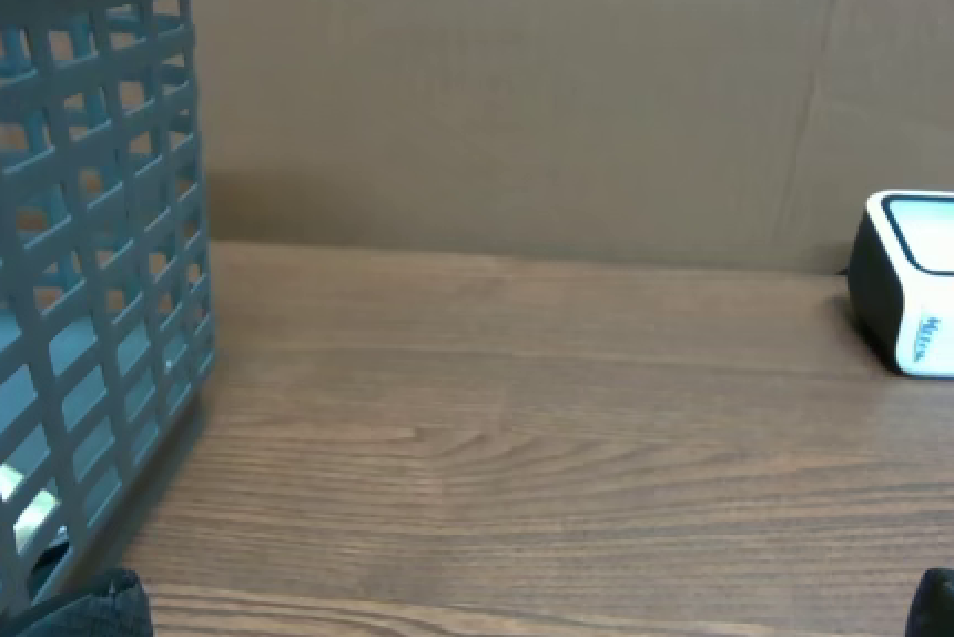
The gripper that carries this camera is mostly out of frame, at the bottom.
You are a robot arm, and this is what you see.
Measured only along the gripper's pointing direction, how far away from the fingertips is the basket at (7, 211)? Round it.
That'd be 0.12 m.
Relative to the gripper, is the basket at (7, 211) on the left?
yes
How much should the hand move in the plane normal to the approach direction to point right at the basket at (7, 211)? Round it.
Go 0.14 m to the left and 0.02 m up.
